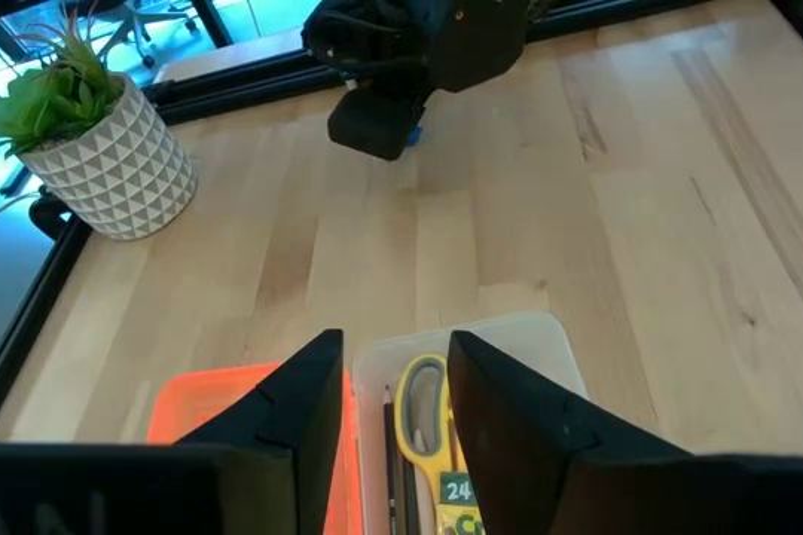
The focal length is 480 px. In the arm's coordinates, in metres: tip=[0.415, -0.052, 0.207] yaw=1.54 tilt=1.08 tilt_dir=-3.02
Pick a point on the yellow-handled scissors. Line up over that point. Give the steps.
Yellow-handled scissors: at (423, 409)
Where the gripper would land: below the picture
Offset right in the picture ~ -0.020 m
Offset up in the picture ~ 0.077 m
Picture right, in the arm's axes = (cos(yaw), sin(yaw)) = (cos(1.54), sin(1.54)) = (0.031, 1.000)
Picture up, in the arm's axes = (-sin(yaw), cos(yaw)) = (-1.000, 0.031)
Move = offset right * picture right + offset up * picture up = -0.020 * (0.031, 1.000) + 0.077 * (-1.000, 0.031) = (-0.078, -0.018) m
Goal = tip + move = (0.415, -0.052) + (-0.078, -0.018) = (0.337, -0.070) m
Length of the move = sqrt((-0.078)**2 + (-0.018)**2) = 0.080 m
Lined up to begin with (within 0.02 m)? 0.080 >= 0.02, so no
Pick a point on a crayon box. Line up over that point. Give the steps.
Crayon box: at (458, 504)
Where the gripper would land: below the picture
Offset right in the picture ~ -0.003 m
Offset up in the picture ~ 0.012 m
Picture right, in the arm's axes = (cos(yaw), sin(yaw)) = (cos(1.54), sin(1.54)) = (0.031, 1.000)
Picture up, in the arm's axes = (-sin(yaw), cos(yaw)) = (-1.000, 0.031)
Move = offset right * picture right + offset up * picture up = -0.003 * (0.031, 1.000) + 0.012 * (-1.000, 0.031) = (-0.012, -0.003) m
Goal = tip + move = (0.415, -0.052) + (-0.012, -0.003) = (0.403, -0.055) m
Length of the move = sqrt((-0.012)**2 + (-0.003)**2) = 0.012 m
Lined up to begin with (within 0.02 m)? 0.012 < 0.02, so yes
